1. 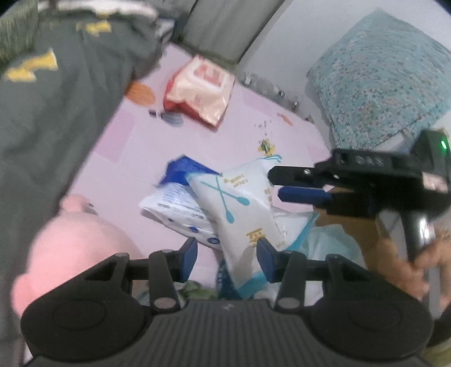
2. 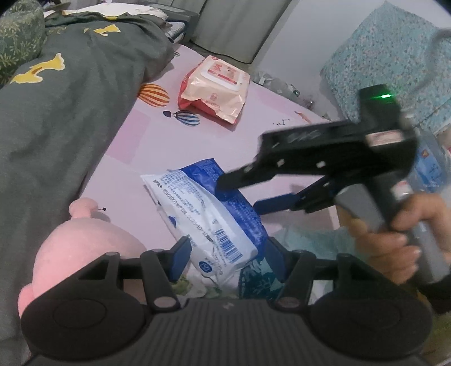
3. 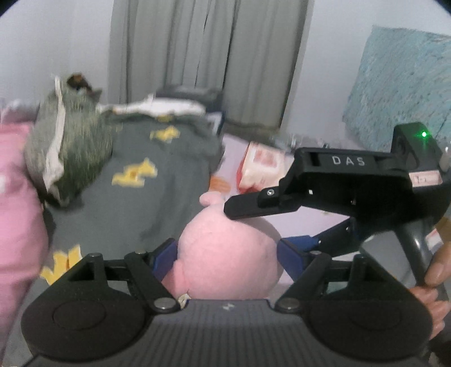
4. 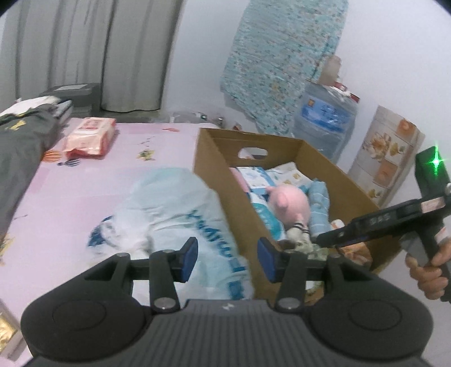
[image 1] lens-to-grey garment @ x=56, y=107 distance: 15.6 cm.
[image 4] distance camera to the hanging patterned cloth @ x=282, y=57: 120.8 cm.
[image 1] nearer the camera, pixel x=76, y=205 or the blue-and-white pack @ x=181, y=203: Pixel x=76, y=205.
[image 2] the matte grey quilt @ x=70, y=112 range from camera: 16.5 cm.
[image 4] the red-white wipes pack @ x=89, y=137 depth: 42.5 cm.
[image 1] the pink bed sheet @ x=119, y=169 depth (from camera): 22.4 cm.
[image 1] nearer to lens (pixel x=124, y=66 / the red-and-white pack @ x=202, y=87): Pixel x=124, y=66.
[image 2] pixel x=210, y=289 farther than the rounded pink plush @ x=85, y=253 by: 8.9 cm.
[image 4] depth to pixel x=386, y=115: 54.5 cm.
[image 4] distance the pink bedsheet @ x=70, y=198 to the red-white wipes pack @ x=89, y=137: 18.4 cm.
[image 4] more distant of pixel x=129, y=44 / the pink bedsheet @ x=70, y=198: Pixel x=129, y=44.
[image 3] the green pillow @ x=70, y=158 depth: 29.7 cm.
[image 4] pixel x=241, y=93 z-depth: 168.9 cm.
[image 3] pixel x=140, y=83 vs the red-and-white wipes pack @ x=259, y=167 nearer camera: The red-and-white wipes pack @ x=259, y=167.
